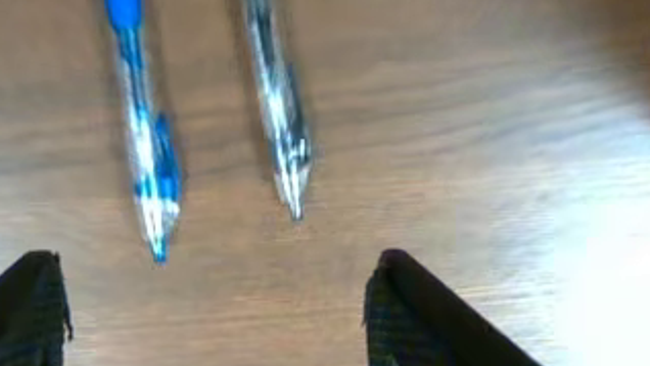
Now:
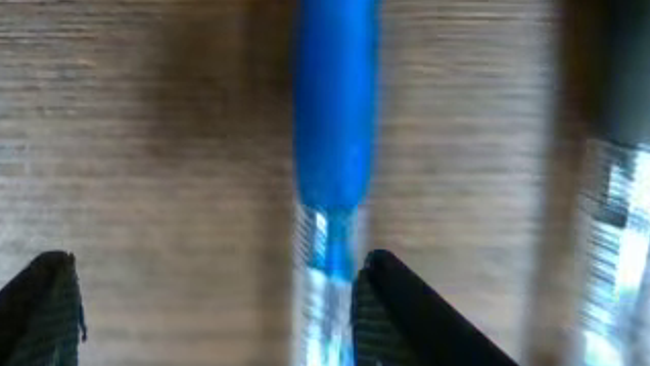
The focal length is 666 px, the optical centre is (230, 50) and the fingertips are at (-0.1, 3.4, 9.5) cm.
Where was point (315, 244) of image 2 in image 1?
[122, 47]
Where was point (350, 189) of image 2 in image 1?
[133, 15]
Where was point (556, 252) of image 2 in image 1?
[242, 57]
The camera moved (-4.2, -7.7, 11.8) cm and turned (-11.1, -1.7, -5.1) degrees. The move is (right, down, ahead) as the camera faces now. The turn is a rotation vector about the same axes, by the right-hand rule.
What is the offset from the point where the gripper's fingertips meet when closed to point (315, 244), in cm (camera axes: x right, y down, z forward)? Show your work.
Same point in image 1: (122, 47)
Lens distortion: small
With the camera's turn undone = (122, 47) rotated by (11.1, 1.7, 5.1) degrees = (147, -92)
Shift in y = -92 - 244 = -336 px
Pixels from centre = -92 - 50 = -142 px
Depth = (focal length * move down - pixels from centre * move ahead) / shift = (666 * (-7.7) - (-142) * 11.8) / (-336) = (-5128.2 - (-1675.6)) / (-336) = -3452.6 / (-336) = 10.3 cm
Right of the camera = (x - centre x) * depth / focal length = (315 - 230) * 10.3 / 666 = 1.3 cm
Down from the camera = (y - centre y) * depth / focal length = (244 - 50) * 10.3 / 666 = 3.0 cm
From the fingertips = (right, down, depth) - fingertips = (1.3, 3.0, 10.3) - (-0.1, 3.4, 9.5) = (1.4, -0.4, 0.8) cm
Between the fingers? maybe
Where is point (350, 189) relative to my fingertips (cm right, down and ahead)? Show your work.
Same point in image 1: (133, 15)
Lens distortion: small
With the camera's turn undone = (133, 15) rotated by (11.1, 1.7, 5.1) degrees = (160, -125)
Shift in y = -125 - 189 = -314 px
Pixels from centre = -125 - 50 = -175 px
Depth = (focal length * move down - pixels from centre * move ahead) / shift = (666 * (-7.7) - (-175) * 11.8) / (-314) = (-5128.2 - (-2065)) / (-314) = -3063.2 / (-314) = 9.8 cm
Right of the camera = (x - centre x) * depth / focal length = (350 - 230) * 9.8 / 666 = 1.8 cm
Down from the camera = (y - centre y) * depth / focal length = (189 - 50) * 9.8 / 666 = 2.0 cm
From the fingertips = (right, down, depth) - fingertips = (1.8, 2.0, 9.8) - (-0.1, 3.4, 9.5) = (1.9, -1.4, 0.3) cm
Between the fingers? maybe
